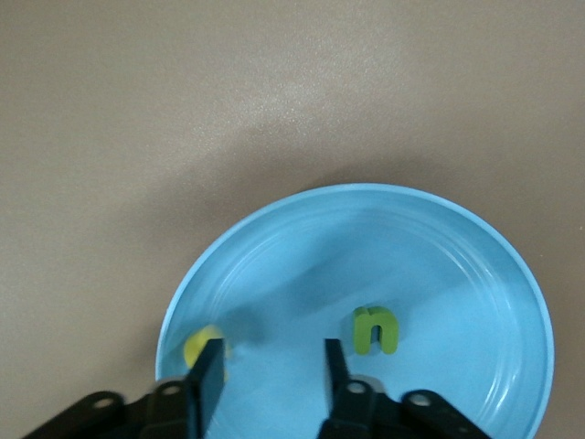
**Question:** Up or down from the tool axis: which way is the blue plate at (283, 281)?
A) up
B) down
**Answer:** A

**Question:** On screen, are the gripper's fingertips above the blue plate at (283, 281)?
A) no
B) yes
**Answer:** A

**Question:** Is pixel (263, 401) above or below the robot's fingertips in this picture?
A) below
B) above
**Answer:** A

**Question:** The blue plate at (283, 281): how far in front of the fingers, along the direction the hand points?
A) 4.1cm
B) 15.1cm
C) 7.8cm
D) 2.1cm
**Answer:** D

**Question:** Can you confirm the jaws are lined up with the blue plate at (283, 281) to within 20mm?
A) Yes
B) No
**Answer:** B

